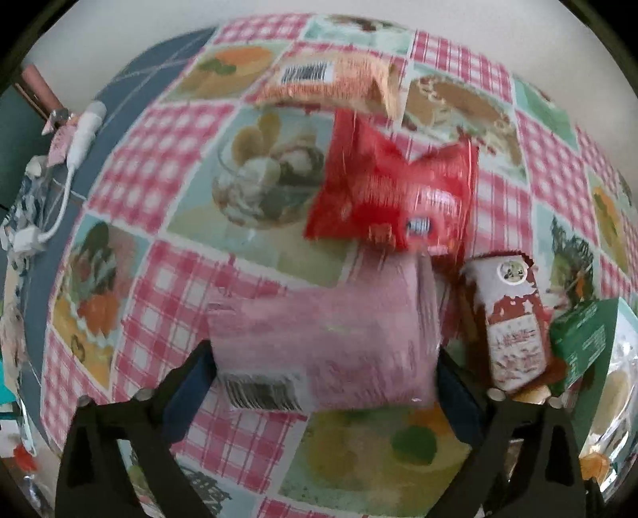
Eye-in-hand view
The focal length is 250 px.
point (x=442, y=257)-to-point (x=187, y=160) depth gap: 39 millimeters.
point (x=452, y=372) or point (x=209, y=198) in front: Point (x=452, y=372).
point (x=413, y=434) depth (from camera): 101 millimeters.
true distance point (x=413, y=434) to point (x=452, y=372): 51 millimeters.
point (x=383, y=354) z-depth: 83 millimeters.
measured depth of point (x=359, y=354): 83 millimeters.
